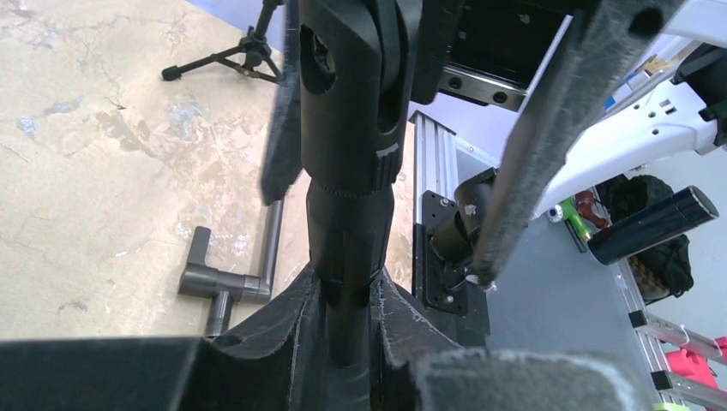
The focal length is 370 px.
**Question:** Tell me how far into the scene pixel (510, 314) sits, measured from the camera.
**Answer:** 0.552 meters

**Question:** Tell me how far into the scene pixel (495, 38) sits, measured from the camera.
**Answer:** 0.148 meters

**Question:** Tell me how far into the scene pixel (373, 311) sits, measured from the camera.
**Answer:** 0.094 meters

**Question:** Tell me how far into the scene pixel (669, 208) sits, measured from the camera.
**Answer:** 0.670 meters

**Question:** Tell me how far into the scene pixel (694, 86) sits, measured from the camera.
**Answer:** 0.343 meters

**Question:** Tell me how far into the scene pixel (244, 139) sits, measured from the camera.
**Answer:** 0.481 meters

